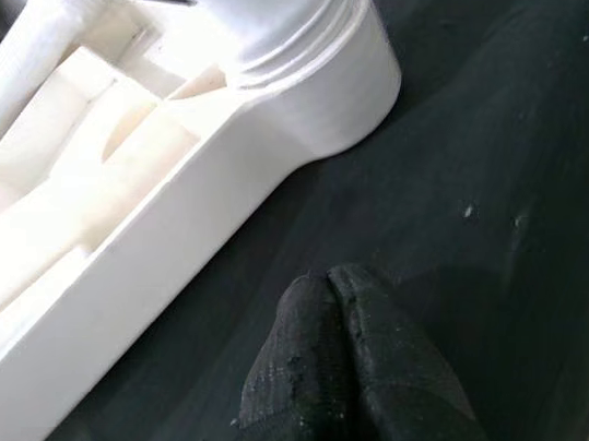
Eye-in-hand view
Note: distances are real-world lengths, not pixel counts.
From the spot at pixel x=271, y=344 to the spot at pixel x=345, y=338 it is 0.4 in.
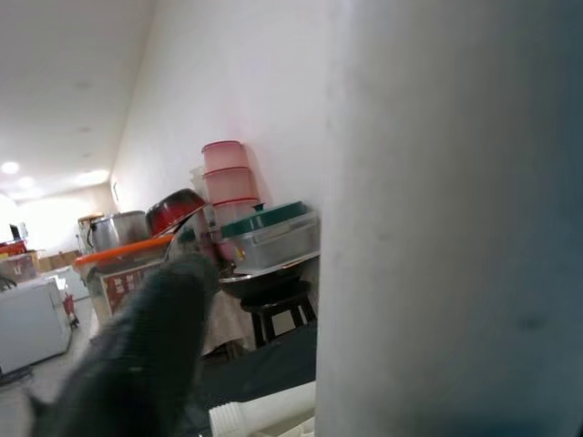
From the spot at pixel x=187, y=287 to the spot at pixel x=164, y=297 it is 0.3 in.
